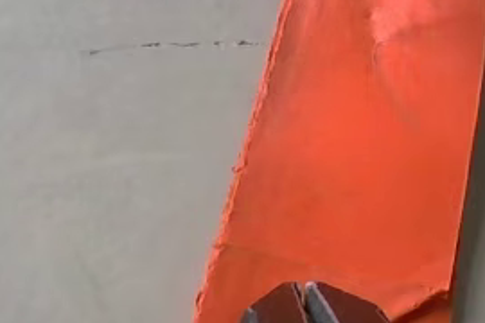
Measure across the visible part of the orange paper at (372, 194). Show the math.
Physical size: about 3.8 cm
Endpoints: (242, 156), (461, 220)
Apparent size = sqrt((461 - 242)^2 + (220 - 156)^2) = 228 px
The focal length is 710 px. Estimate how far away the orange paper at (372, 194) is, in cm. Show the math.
Depth = focal length * physical size / apparent size = 710 * 3.8 / 228 = 11.8 cm
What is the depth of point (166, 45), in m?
0.134
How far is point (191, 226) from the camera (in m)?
0.116
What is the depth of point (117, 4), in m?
0.139
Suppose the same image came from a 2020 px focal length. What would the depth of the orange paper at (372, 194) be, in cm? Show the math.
Depth = focal length * physical size / apparent size = 2020 * 3.8 / 228 = 33.7 cm
